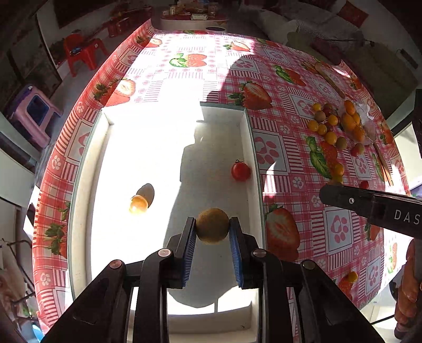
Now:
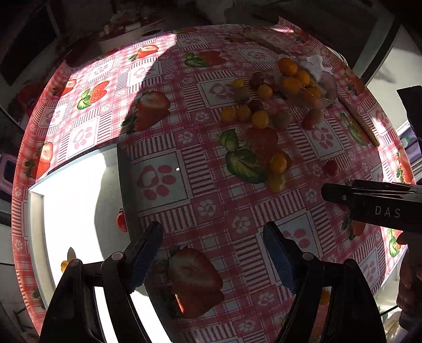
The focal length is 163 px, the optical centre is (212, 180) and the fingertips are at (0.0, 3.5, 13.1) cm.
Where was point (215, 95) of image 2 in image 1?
[301, 108]
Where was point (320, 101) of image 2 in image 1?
[365, 140]
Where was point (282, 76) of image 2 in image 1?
[346, 113]
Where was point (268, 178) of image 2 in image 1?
[332, 177]
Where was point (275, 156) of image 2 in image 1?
[338, 165]
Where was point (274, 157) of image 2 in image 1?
[338, 165]
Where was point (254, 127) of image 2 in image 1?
[326, 141]
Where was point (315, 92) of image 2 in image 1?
[362, 132]
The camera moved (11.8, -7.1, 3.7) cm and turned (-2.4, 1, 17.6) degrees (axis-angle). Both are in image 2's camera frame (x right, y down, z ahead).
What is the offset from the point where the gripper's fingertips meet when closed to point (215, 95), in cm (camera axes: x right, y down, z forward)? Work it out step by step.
Same point in image 1: (301, 108)
Lens distortion: too large to triangulate
Depth ≈ 22.9 cm
Right of the camera ≈ 0.4 cm
Down from the camera ≈ -13.2 cm
From the fingertips = (right, down, depth) − fingertips = (0.4, -13.2, 22.9) − (0.0, 3.5, 13.1) = (0.4, -16.7, 9.8) cm
Would the fingertips close on that exact spot? no
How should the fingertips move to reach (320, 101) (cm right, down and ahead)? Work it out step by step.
Same point in image 1: (365, 140)
Lens distortion: too large to triangulate
Depth ≈ 18.5 cm
Right of the camera ≈ 16.2 cm
Down from the camera ≈ -11.8 cm
From the fingertips = (right, down, depth) − fingertips = (16.2, -11.8, 18.5) − (0.0, 3.5, 13.1) = (16.2, -15.3, 5.4) cm
Would the fingertips close on that exact spot? no
